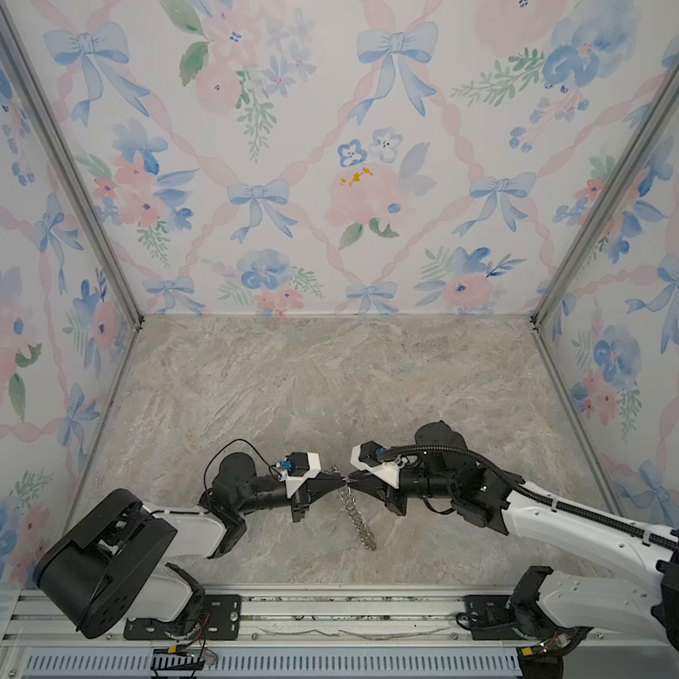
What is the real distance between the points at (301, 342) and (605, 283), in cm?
76.1
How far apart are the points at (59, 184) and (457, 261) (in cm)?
96.2
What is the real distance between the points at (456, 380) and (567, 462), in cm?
30.5
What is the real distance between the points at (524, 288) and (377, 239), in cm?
46.5
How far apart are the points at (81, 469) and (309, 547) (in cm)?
56.7
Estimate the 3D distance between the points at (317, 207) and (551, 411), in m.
0.76
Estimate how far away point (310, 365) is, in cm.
113.0
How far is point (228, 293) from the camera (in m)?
1.21
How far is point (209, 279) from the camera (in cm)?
116.6
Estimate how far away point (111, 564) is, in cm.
46.1
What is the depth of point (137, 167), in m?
0.92
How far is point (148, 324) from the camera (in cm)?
123.1
